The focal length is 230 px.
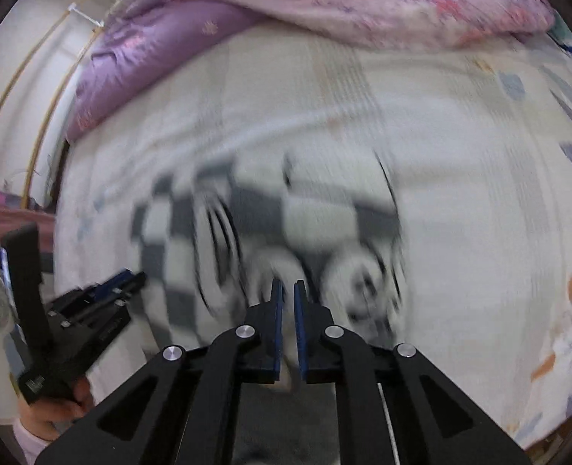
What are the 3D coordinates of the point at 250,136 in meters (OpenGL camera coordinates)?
(-0.040, 0.108, -0.246)

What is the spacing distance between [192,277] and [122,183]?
251 mm

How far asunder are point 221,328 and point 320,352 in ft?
0.60

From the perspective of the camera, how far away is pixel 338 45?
8.96 inches

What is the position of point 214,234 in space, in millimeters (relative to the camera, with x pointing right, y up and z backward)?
(-75, -3, -238)

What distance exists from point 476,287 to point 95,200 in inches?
24.96

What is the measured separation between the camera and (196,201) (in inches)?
9.95

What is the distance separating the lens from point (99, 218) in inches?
14.16

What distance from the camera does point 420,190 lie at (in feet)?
0.60

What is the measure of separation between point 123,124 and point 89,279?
13.34 inches

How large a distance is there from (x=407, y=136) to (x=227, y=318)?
10.10 inches

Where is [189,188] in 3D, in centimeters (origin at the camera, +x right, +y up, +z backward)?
(-11.7, 5.3, -26.4)

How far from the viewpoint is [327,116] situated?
221mm

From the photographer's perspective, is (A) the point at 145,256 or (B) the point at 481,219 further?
(A) the point at 145,256

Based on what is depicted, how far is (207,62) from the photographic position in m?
0.30

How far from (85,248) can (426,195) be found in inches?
24.03

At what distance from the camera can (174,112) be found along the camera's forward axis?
1.012ft

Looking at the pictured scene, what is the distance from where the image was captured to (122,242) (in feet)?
1.04

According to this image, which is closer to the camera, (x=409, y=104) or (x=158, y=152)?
(x=409, y=104)

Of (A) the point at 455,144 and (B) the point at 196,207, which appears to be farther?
(B) the point at 196,207

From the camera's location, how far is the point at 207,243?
240 millimetres
